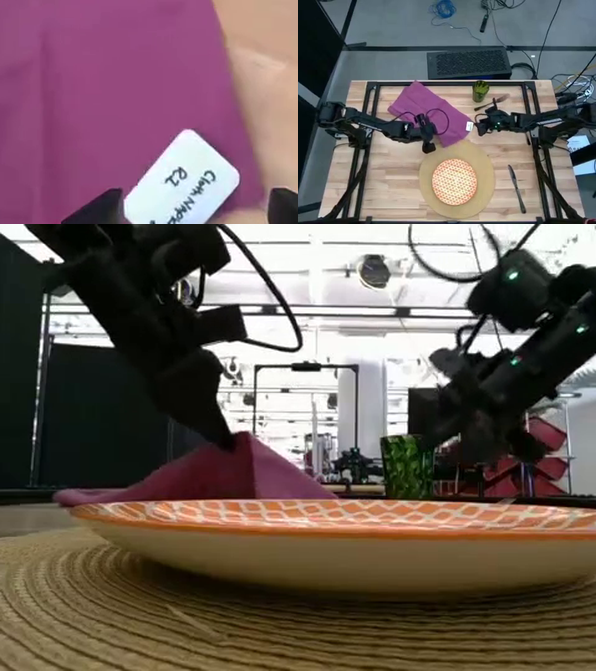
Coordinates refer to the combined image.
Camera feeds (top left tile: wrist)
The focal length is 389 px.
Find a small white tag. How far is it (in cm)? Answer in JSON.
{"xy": [179, 193], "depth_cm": 16.4}
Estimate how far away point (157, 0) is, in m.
0.23
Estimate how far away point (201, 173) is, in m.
0.16
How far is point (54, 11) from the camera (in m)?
0.27
